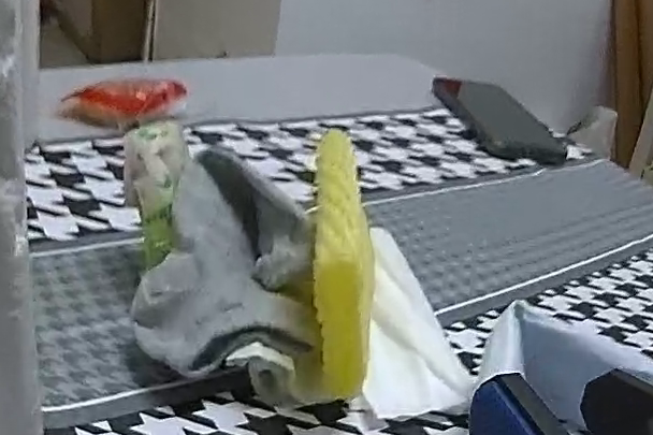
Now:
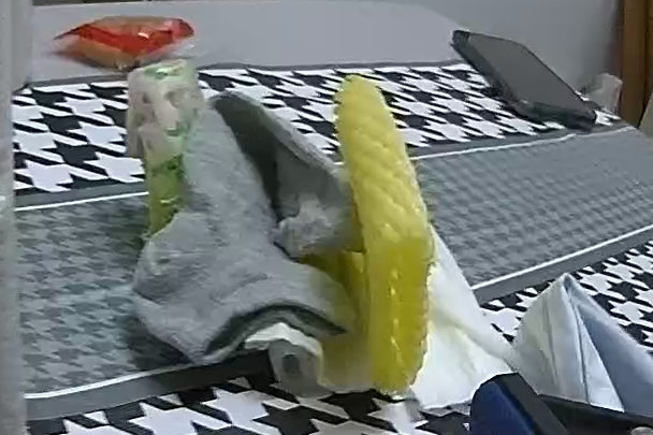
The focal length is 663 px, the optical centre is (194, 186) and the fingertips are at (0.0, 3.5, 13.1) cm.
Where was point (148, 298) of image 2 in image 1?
[144, 325]
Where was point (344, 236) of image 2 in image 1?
[309, 268]
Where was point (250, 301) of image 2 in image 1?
[229, 324]
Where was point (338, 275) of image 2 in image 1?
[308, 302]
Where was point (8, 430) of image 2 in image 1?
[28, 433]
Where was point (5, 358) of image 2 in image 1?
[26, 371]
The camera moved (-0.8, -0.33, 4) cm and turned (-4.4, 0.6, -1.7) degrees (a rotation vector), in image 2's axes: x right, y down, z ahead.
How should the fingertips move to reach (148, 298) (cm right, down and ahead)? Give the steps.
In image 1: (144, 325)
Lens distortion: small
With the camera's turn undone = (144, 325) rotated by (4.4, -0.6, 1.7) degrees = (134, 271)
Parallax in y = 271 - 298 = -27 px
Pixels from centre = 271 - 186 = 85 px
Depth = (focal length * move down - pixels from centre * move ahead) / parallax = (663 * (-0.33) - 85 * 4) / (-27) = (-218.79 - 340) / (-27) = -558.79 / (-27) = 20.7 cm
Right of the camera = (x - centre x) * depth / focal length = (148 - 194) * 20.7 / 663 = -1.4 cm
Down from the camera = (y - centre y) * depth / focal length = (298 - 186) * 20.7 / 663 = 3.5 cm
Offset = (right, down, depth) - fingertips = (-1.4, 3.5, 20.7) - (0.0, 3.5, 13.1) = (-1.4, 0.0, 7.6) cm
Between the fingers? no
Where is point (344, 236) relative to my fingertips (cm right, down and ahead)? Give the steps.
In image 1: (309, 268)
Lens distortion: small
With the camera's turn undone = (309, 268) rotated by (4.4, -0.6, 1.7) degrees = (299, 220)
Parallax in x = 299 - 344 = -45 px
Pixels from centre = 299 - 194 = 105 px
Depth = (focal length * move right - pixels from centre * move ahead) / parallax = (663 * (-0.8) - 105 * 4) / (-45) = (-530.4 - 420) / (-45) = -950.4 / (-45) = 21.1 cm
Right of the camera = (x - centre x) * depth / focal length = (344 - 194) * 21.1 / 663 = 4.8 cm
Down from the camera = (y - centre y) * depth / focal length = (236 - 186) * 21.1 / 663 = 1.6 cm
Offset = (right, down, depth) - fingertips = (4.8, 1.6, 21.1) - (0.0, 3.5, 13.1) = (4.8, -1.9, 8.0) cm
Between the fingers? no
